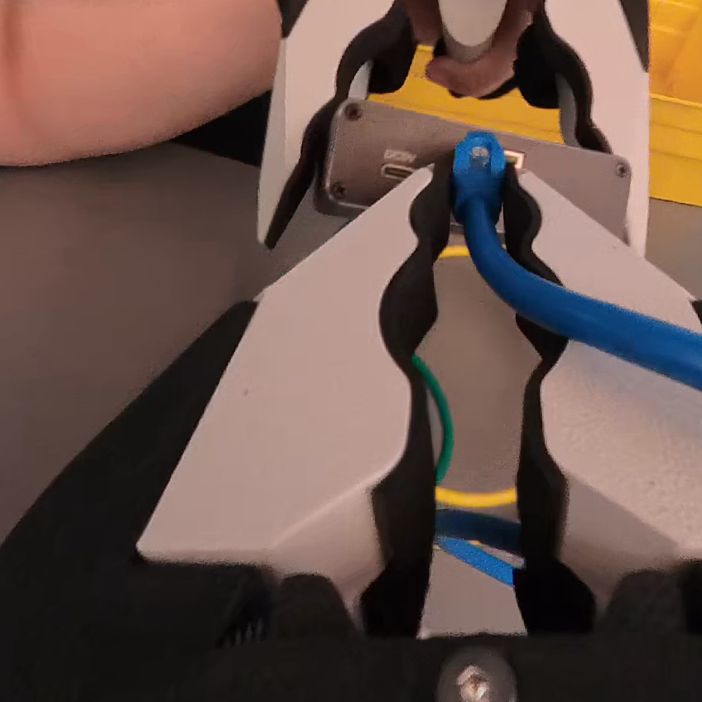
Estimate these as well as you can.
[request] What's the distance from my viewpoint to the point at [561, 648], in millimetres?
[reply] 56
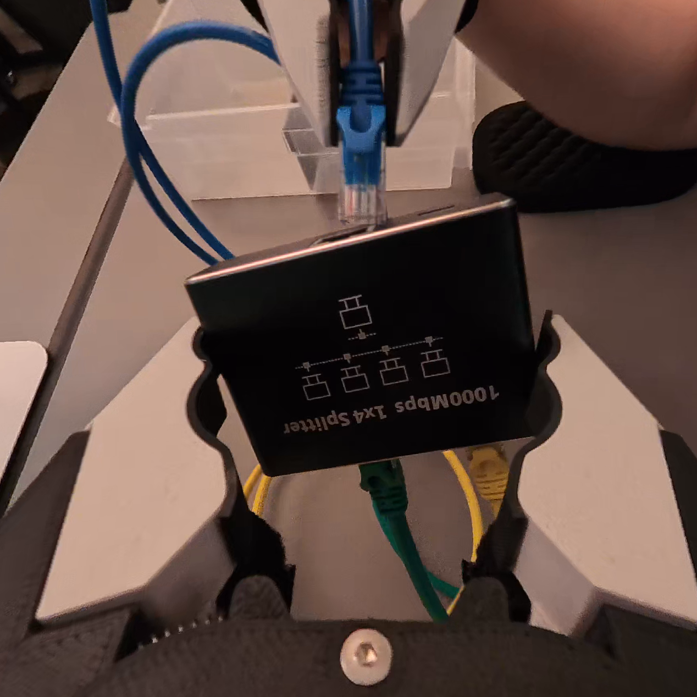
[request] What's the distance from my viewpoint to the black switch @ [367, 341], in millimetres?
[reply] 113
